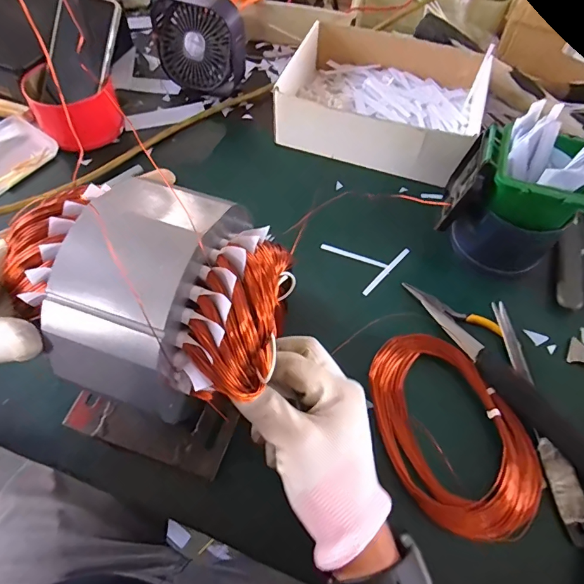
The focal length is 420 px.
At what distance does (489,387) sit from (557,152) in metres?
0.24

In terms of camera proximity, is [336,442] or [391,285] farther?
[391,285]

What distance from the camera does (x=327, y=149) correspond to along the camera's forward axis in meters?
0.55

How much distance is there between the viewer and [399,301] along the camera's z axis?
1.445 ft

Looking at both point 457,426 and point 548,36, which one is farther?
point 548,36

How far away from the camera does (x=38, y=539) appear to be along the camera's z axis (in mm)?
453

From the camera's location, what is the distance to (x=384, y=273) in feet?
1.52

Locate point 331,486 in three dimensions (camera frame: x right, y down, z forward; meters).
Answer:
(0.023, 0.113, 0.245)

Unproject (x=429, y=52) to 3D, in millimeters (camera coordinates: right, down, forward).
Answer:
(191, -332, 586)

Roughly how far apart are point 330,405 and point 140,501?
0.769ft

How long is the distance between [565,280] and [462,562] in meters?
0.30

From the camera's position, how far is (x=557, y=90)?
2.008 feet

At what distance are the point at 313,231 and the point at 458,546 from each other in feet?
1.09

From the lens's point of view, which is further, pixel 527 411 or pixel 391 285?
pixel 391 285

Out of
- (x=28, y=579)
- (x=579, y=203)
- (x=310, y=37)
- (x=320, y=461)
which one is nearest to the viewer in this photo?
(x=320, y=461)

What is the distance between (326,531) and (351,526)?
0.01 metres

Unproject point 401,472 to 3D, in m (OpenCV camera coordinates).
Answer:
(0.093, 0.154, 0.359)

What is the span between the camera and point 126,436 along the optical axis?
1.125 feet

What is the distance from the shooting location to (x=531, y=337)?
42.8 cm

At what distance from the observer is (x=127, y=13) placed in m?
0.72

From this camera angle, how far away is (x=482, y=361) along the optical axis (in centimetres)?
39.7

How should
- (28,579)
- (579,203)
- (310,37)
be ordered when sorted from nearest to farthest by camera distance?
(579,203), (28,579), (310,37)

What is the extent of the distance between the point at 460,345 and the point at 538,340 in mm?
86
